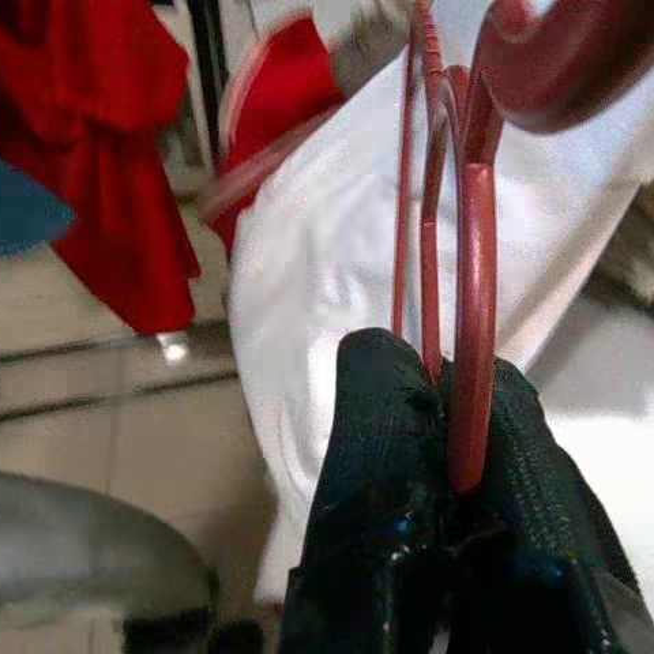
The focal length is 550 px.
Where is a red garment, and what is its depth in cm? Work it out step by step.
Location: (282, 91)
Edges: (225, 100), (291, 150)
Span in pixels = √((291 − 225)² + (150 − 100)²) = 83 px
Actual span ≈ 4.0 cm
Depth = focal length × actual span ÷ span in pixels = 550 × 4.0 ÷ 83 = 26.5 cm
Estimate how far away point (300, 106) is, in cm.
28.6
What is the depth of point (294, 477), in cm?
19.8
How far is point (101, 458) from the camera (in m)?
0.92
